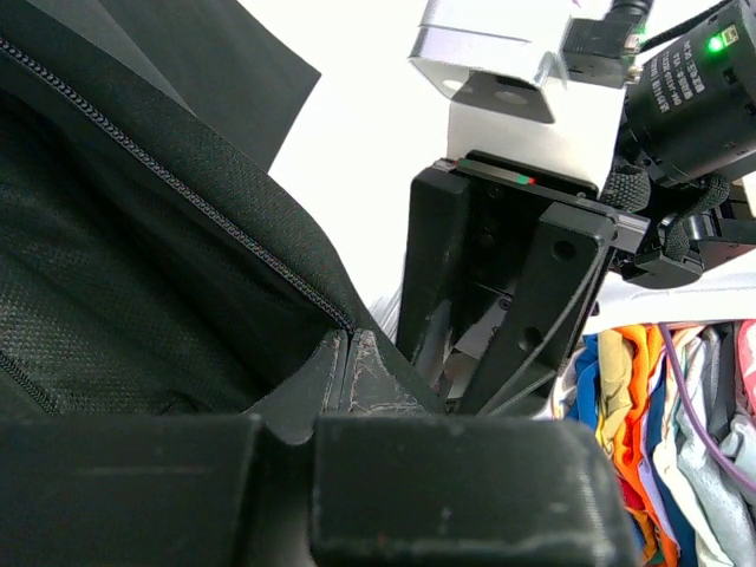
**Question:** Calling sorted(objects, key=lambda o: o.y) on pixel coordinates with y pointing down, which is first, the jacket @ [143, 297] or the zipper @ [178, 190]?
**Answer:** The zipper

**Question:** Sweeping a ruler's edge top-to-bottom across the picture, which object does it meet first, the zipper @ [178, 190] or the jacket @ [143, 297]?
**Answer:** The zipper

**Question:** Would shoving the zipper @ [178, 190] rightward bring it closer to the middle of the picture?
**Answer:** Yes

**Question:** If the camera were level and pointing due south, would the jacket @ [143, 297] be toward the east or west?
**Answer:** East

